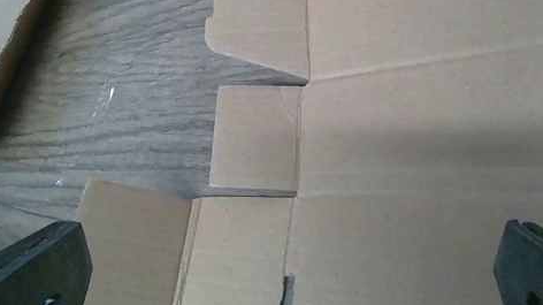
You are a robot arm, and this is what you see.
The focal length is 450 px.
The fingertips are 7.5cm off the floor.
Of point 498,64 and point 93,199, point 498,64 is lower.
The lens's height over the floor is 16.2cm.
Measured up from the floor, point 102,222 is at 3.9cm.
